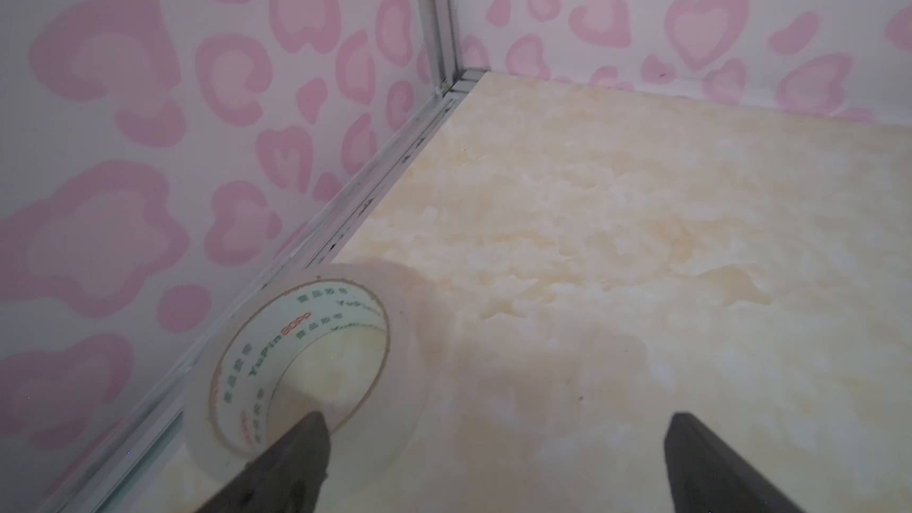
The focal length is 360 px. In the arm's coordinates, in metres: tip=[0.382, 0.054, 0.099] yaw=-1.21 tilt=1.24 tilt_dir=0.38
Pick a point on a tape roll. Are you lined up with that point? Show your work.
Tape roll: at (330, 299)
Where the gripper would land if lowered straight down: (502, 506)
Gap right in the picture ≈ -0.093 m
Gap up in the picture ≈ 0.085 m
Picture right, in the arm's axes = (cos(yaw), sin(yaw)) = (cos(-1.21), sin(-1.21)) = (0.353, -0.936)
Picture up, in the arm's axes = (-sin(yaw), cos(yaw)) = (0.936, 0.353)
Move = gap right * picture right + gap up * picture up = -0.093 * (0.353, -0.936) + 0.085 * (0.936, 0.353) = (0.047, 0.117) m
Goal = tip + move = (0.382, 0.054) + (0.047, 0.117) = (0.429, 0.171) m
Distance to move = sqrt(0.047^2 + 0.117^2) = 0.126 m
Lined up (within 0.02 m)? 0.126 >= 0.02, so no
